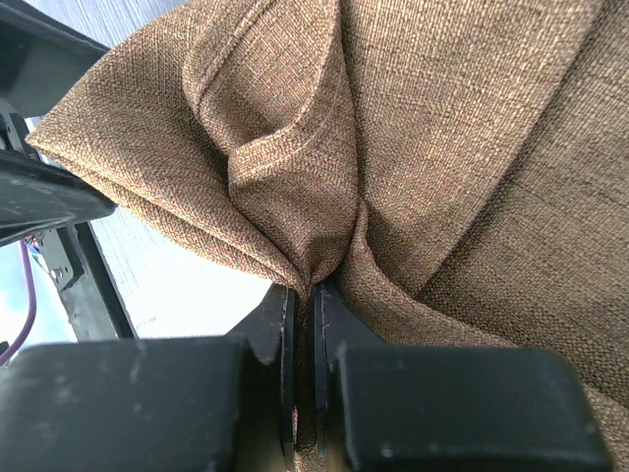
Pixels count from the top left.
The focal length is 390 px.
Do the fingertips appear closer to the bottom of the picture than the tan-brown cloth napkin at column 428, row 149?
Yes.
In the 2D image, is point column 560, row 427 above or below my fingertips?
Below.
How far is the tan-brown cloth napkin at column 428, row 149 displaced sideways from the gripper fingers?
Right: 35 mm.
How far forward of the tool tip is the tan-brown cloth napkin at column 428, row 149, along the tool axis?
7 mm.
